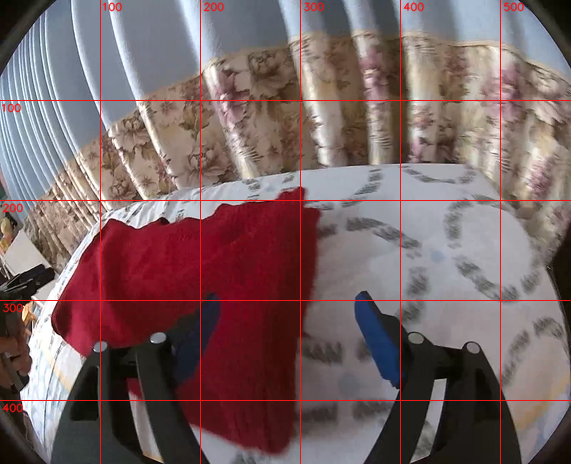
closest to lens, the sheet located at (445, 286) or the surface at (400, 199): The sheet located at (445, 286).
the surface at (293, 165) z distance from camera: 59.8 cm.
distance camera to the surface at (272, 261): 20.5 cm.
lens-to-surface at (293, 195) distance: 25.5 cm.
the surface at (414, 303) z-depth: 16.9 cm.
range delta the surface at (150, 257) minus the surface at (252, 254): 3.6 cm.
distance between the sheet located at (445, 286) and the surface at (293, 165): 51.2 cm.
